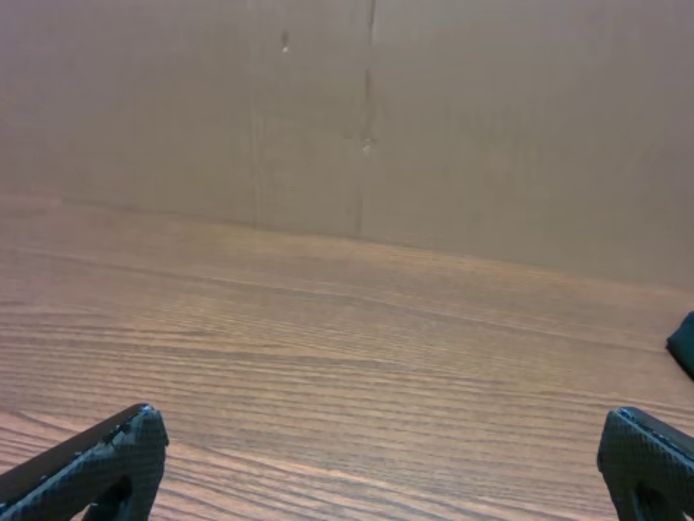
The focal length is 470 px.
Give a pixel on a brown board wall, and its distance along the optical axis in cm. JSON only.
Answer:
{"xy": [386, 117], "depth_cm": 56.4}

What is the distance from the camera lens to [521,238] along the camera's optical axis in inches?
23.45

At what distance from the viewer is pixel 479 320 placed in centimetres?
48.1

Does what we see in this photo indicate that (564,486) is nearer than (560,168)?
Yes

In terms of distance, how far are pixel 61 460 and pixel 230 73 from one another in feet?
1.893

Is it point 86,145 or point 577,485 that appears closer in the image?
point 577,485

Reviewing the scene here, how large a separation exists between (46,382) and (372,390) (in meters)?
0.248

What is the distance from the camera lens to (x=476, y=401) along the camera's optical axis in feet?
1.217

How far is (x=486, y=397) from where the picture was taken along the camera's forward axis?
1.236ft

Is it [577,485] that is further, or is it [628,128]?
[628,128]

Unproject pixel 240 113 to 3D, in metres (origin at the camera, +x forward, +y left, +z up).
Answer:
(0.599, 0.132, 0.185)

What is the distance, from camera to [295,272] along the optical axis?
0.551 m

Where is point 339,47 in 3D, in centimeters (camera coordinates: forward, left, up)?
(53.8, 0.8, 24.5)

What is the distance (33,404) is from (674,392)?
513mm

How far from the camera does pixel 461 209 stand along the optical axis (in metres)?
0.596

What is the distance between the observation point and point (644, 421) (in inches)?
3.10

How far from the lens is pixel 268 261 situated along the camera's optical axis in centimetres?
57.4

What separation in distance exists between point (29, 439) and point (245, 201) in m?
0.395
